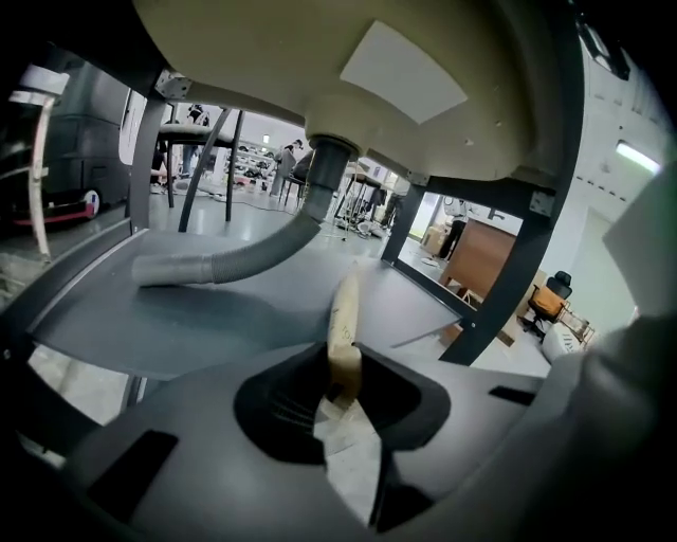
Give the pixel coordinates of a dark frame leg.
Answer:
[518, 266]

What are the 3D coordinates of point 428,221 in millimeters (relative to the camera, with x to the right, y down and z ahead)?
(2474, -1240, 3906)

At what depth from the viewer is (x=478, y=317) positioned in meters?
0.260

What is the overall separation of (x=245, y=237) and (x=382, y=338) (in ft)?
2.285

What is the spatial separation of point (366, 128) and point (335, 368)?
0.202 m

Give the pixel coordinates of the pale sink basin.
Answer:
[318,65]

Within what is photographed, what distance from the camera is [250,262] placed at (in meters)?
0.146

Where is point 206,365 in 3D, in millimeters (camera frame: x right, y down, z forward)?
(-96, 72, 86)

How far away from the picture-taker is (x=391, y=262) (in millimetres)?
479

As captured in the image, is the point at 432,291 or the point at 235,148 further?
the point at 235,148

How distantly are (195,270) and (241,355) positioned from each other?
0.308 feet

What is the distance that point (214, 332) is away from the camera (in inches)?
4.38

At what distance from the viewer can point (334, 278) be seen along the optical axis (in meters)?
0.271

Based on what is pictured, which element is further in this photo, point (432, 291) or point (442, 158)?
point (432, 291)

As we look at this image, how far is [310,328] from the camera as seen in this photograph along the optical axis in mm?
157

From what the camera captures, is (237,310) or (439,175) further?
(439,175)

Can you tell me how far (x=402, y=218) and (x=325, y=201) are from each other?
372 mm

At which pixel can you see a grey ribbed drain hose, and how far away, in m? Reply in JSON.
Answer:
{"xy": [238, 257], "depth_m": 0.142}

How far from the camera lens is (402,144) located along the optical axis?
17.8 cm

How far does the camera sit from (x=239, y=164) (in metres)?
3.972

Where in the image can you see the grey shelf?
(149, 319)
